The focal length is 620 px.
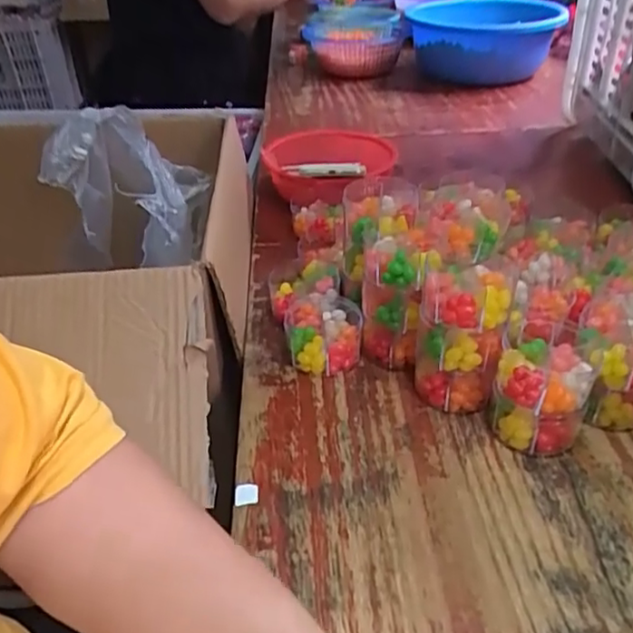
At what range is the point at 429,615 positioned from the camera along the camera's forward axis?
358 millimetres

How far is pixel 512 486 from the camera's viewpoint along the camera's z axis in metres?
0.43

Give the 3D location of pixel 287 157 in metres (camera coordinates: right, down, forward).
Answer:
(-0.040, -0.221, 0.853)

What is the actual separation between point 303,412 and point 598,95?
0.54 m

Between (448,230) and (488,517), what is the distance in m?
0.22

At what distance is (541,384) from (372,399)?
140mm

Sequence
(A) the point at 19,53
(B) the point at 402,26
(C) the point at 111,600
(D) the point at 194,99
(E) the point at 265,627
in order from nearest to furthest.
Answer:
(E) the point at 265,627, (C) the point at 111,600, (B) the point at 402,26, (D) the point at 194,99, (A) the point at 19,53

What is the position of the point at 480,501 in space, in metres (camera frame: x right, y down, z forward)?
(0.110, 0.125, 0.415)

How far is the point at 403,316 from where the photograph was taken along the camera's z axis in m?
0.50

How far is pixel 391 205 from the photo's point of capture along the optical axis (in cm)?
53.9

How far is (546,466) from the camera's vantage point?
43.7cm

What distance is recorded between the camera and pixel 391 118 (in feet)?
3.17

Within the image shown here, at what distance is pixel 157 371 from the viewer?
0.46 m

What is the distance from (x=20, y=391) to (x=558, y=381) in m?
0.32

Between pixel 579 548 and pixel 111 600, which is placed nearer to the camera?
pixel 111 600

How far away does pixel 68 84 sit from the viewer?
60.00 inches

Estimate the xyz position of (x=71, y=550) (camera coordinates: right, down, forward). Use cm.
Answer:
(-11.5, 11.0, 28.8)

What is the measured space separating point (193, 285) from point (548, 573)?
0.31 m

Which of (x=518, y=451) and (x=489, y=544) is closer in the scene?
(x=489, y=544)

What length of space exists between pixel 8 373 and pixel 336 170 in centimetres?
48.4

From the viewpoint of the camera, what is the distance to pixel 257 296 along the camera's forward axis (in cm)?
62.1

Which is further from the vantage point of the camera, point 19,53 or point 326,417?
point 19,53

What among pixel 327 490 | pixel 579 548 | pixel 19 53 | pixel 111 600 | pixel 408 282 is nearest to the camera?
pixel 111 600
